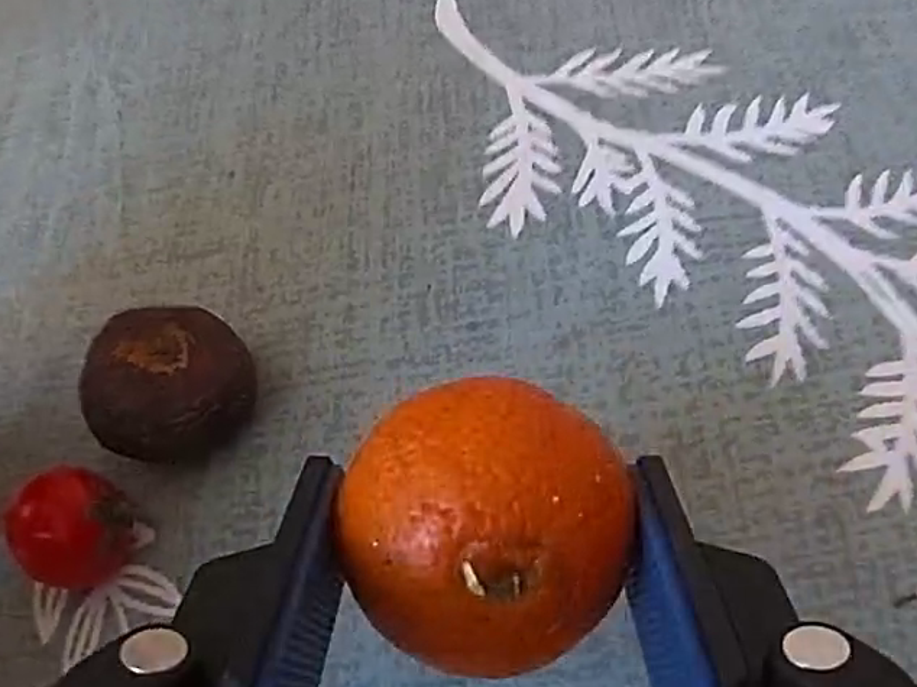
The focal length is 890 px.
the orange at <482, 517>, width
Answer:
3.8 cm.
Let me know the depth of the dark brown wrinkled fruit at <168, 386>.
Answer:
18.2 cm.
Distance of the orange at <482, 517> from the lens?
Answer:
10.1 cm.
